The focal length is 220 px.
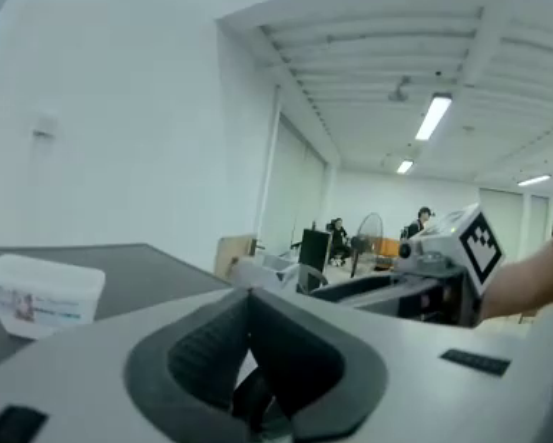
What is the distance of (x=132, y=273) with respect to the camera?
0.488 meters

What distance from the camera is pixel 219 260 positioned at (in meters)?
1.807

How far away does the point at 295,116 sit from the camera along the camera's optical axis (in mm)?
2942

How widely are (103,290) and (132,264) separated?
0.185 m

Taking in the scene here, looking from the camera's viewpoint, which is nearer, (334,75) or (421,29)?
(421,29)

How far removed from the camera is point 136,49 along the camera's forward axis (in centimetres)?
74.5

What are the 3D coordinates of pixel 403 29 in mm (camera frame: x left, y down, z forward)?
(-1108, -1490, 1242)

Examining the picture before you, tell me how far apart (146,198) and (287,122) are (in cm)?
235.0

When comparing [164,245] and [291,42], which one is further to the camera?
[291,42]

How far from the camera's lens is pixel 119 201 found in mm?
935

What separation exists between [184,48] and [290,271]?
1.896 meters

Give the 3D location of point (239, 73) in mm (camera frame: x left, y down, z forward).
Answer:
(284, -1242, 1540)

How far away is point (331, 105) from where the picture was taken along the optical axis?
2881mm

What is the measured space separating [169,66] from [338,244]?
4.612 m

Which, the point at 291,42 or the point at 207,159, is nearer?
the point at 207,159

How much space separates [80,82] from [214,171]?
1.049 meters

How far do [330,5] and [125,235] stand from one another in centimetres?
189.6

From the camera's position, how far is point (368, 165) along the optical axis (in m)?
5.304

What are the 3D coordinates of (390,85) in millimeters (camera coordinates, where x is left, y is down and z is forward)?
(-1375, -1509, 2092)

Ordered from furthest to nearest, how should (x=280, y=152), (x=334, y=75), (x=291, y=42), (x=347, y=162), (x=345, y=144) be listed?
(x=347, y=162)
(x=345, y=144)
(x=280, y=152)
(x=334, y=75)
(x=291, y=42)

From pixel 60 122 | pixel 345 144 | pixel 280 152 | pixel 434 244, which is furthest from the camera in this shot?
pixel 345 144

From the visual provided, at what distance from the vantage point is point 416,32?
123.0 cm

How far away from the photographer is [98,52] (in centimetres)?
59.1
